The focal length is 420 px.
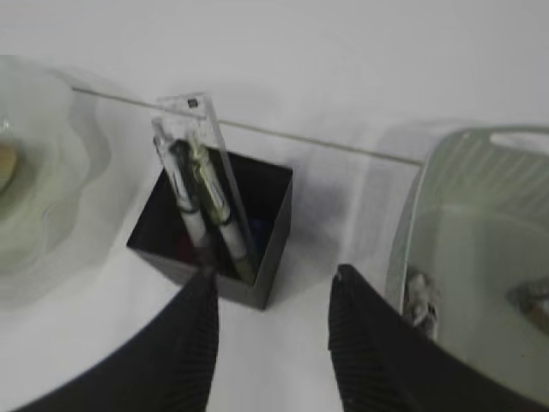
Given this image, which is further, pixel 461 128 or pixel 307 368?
pixel 461 128

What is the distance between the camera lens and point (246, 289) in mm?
232

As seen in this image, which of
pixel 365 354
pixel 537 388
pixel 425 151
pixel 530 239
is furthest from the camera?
pixel 425 151

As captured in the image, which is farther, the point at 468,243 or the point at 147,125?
the point at 147,125

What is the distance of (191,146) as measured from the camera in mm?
233

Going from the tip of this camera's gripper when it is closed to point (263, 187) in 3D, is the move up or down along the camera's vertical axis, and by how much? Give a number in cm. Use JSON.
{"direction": "up", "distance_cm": 2.7}

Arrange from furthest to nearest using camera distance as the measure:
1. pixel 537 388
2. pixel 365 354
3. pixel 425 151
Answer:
pixel 425 151
pixel 537 388
pixel 365 354

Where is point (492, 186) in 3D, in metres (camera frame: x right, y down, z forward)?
(0.158, -0.002, 0.308)

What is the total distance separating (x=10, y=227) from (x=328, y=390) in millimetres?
273

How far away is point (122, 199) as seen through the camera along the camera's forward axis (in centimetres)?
34.8

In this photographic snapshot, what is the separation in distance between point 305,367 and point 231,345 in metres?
0.055

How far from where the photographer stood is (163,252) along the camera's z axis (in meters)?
0.262

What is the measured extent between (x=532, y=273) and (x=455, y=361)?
0.285m

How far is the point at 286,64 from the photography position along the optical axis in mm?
401

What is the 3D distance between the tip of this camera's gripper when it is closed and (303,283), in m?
0.202

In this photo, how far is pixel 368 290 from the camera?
10.1 cm

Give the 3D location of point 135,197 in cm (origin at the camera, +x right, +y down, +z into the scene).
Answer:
(-11.6, 0.7, 34.8)

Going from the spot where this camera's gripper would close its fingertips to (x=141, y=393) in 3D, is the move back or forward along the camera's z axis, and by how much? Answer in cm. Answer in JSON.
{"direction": "back", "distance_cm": 5.8}

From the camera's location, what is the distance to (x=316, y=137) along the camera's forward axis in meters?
0.368

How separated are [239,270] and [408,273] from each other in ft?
0.414

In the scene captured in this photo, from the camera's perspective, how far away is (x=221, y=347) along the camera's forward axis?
0.989 ft

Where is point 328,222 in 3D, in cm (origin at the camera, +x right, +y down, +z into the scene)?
(4.2, 2.6, 33.5)

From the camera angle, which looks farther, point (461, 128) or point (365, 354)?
point (461, 128)

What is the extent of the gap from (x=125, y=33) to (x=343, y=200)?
27.4cm

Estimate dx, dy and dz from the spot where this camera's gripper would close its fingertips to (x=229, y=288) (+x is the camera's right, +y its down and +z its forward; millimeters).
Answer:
(-27, 34, 130)

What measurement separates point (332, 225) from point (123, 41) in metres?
0.274

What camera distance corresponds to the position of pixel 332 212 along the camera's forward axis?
0.339 metres
